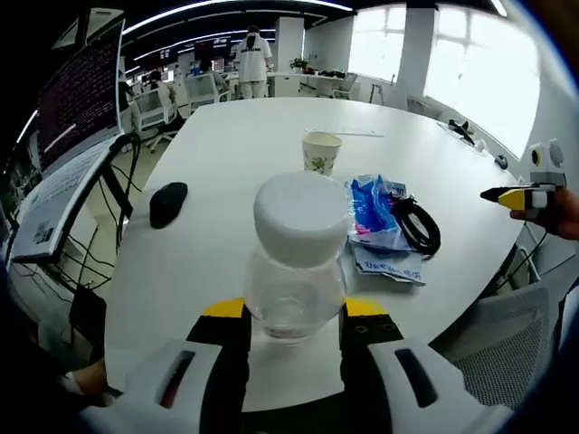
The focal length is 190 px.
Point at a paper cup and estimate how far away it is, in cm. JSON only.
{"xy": [320, 146], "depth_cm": 30.2}
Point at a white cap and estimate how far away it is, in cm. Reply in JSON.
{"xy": [300, 208], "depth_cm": 5.9}
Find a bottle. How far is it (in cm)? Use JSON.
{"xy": [296, 284], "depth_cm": 7.4}
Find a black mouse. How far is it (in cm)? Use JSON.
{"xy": [166, 203], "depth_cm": 26.7}
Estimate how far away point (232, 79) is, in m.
2.17
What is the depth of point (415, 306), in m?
0.19
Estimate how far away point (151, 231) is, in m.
0.25
